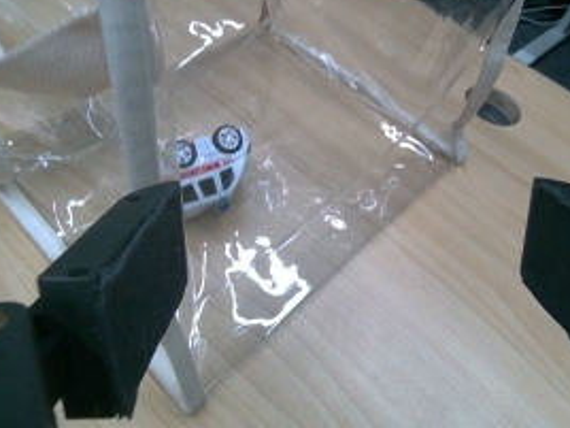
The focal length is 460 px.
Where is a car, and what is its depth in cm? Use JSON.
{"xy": [211, 167], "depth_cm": 24.9}
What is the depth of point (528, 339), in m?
0.262
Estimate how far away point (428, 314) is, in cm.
26.1
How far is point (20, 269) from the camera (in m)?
0.235
